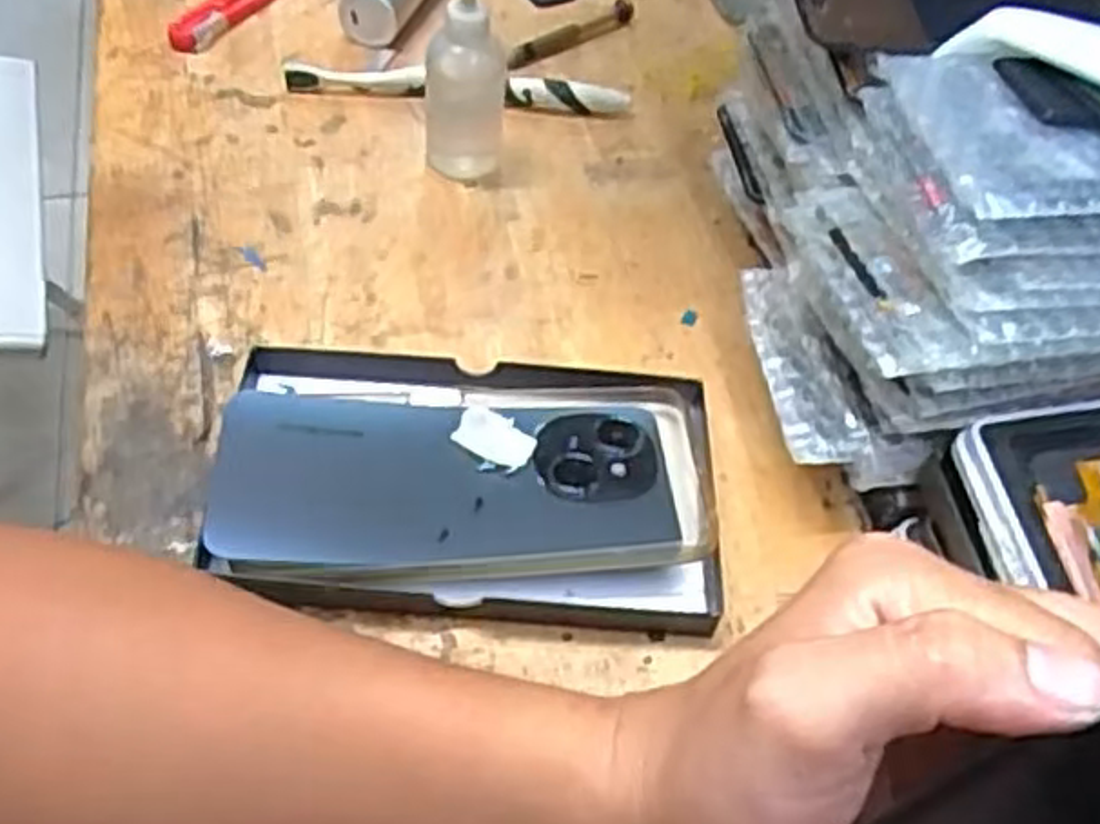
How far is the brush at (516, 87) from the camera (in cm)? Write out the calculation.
Opposite edges: (282, 74), (631, 102)
Physical span parallel to the image plane ≈ 18.1 cm
Span in pixels = √((631 - 282)² + (102 - 74)²) = 350 px
Focal length ≈ 1120 px
Depth = focal length · physical span / span in pixels = 1120 · 18.1 / 350 = 57.9 cm
